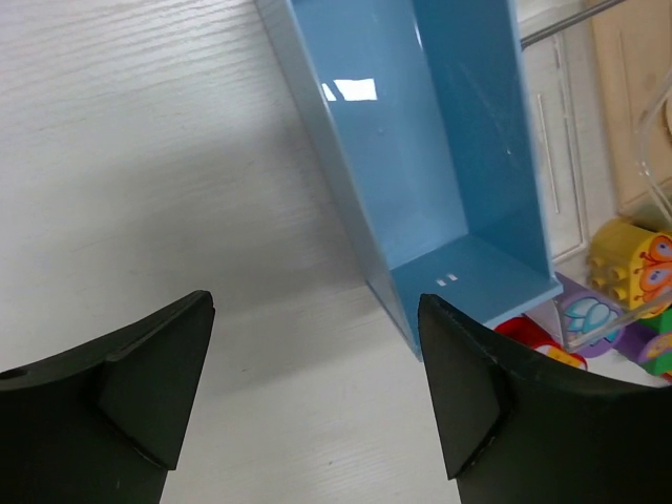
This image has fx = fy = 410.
Please report the distance between the lens and pixel <592, 478>. I need it in cm. Return JSON.
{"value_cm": 5.5}
Distance of pixel <549, 152> from the lens (cm)? Return JSON.
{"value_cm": 24.6}
Camera-to-pixel <442, 345> range (cm)? Return JSON.
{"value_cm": 11.6}
